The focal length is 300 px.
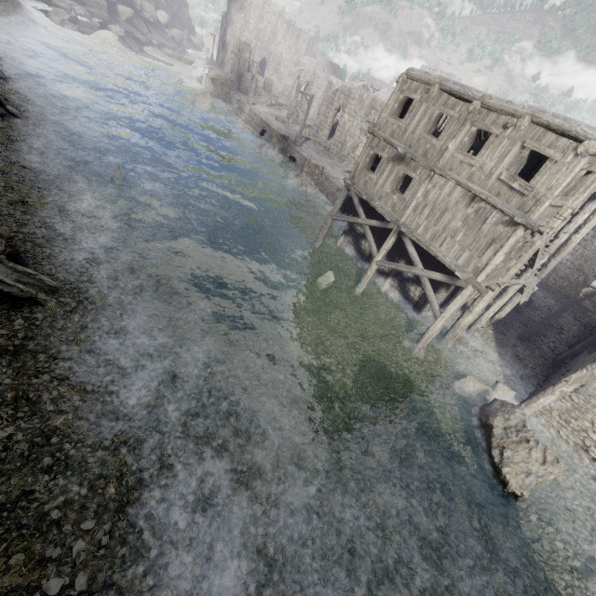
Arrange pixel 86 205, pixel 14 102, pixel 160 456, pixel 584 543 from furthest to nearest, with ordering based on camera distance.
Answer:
pixel 14 102 → pixel 86 205 → pixel 584 543 → pixel 160 456

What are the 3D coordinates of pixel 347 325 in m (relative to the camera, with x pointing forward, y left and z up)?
(14.98, -2.50, -1.38)

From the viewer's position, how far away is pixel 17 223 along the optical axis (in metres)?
11.5

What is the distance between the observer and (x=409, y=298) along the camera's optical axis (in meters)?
17.4

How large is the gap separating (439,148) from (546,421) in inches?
505

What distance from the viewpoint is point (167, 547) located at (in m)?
6.37

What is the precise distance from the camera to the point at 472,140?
486 inches

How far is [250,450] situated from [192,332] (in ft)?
15.6

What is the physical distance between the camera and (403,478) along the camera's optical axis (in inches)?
380

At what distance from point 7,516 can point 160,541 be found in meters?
2.85

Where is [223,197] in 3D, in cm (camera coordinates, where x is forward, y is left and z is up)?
(2142, 539, 720)

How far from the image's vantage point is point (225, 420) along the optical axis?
9133 mm

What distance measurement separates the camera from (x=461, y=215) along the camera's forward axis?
12.6 meters

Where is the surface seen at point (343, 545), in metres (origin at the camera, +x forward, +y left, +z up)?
(7.71, -1.17, -6.39)

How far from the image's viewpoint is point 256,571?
22.0ft

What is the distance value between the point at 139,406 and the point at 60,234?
343 inches

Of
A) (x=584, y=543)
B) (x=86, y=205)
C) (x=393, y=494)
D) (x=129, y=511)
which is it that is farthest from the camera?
(x=86, y=205)

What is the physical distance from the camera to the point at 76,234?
1270 cm

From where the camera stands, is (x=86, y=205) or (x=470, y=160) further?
(x=86, y=205)

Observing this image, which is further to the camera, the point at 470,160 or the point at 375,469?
the point at 470,160

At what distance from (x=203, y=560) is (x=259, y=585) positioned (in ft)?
4.45

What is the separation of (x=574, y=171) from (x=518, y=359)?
10226 millimetres

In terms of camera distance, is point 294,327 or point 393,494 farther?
point 294,327
